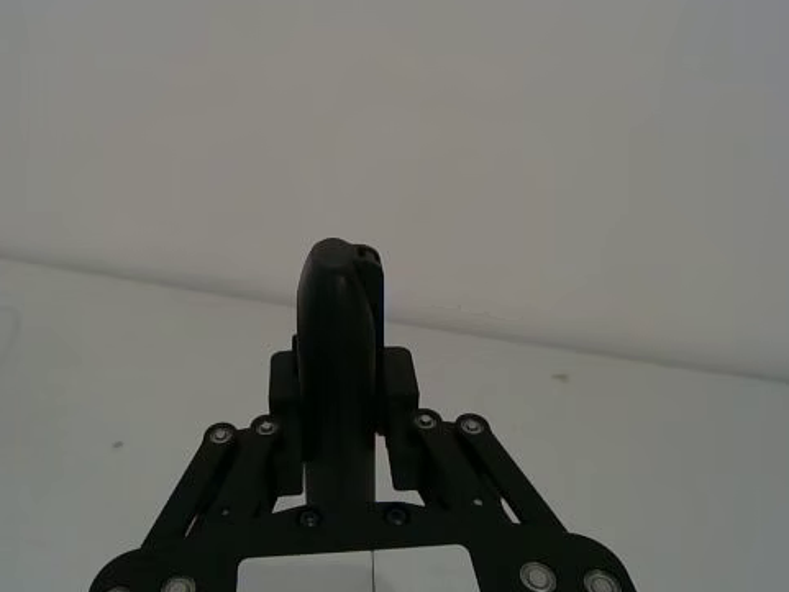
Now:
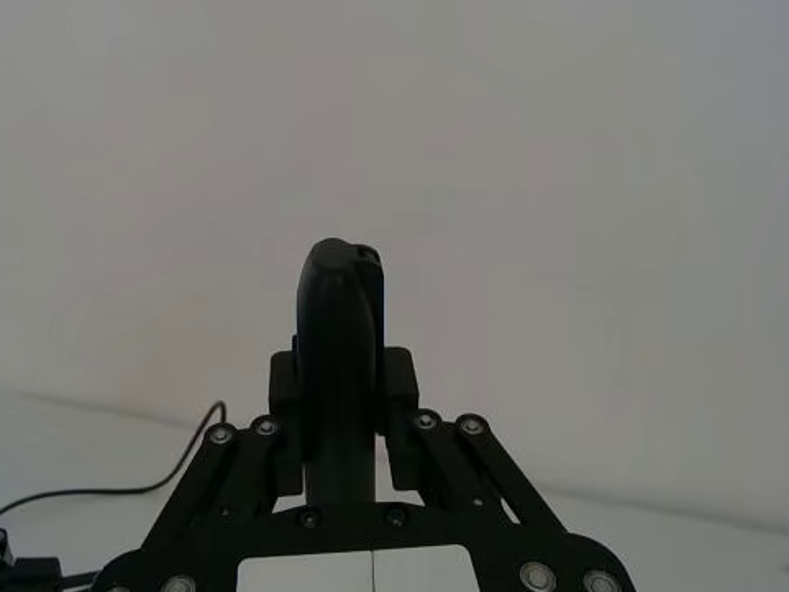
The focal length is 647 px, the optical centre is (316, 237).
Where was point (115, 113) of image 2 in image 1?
out of view
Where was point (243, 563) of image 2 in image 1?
on the gripper
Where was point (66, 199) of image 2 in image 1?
out of view
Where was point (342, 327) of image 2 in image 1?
moved
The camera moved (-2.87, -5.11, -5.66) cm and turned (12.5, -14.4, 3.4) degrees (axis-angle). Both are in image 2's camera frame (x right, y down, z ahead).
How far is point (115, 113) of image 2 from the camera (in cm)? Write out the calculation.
Match in image 1: out of view, so can't triangulate
Depth ≈ 67.2 cm
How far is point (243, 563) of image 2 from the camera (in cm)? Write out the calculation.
Match in image 1: it moves with the camera, so can't triangulate
Depth ≈ 10.4 cm
